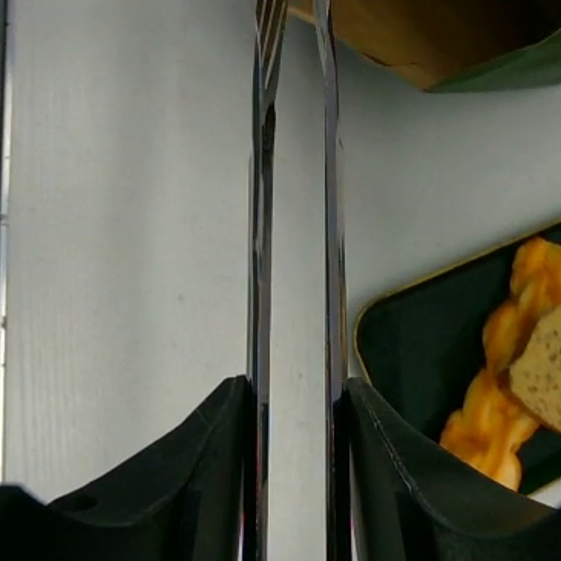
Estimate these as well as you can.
If someone looks at this photo as it is, which side, left or right, should they search for the bag near [460, 2]? Format: JSON

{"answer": "right"}

Suppose the right side of the image were blacked out. Would the part of the bag near [460, 2] be hidden? Format: JSON

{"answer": "yes"}

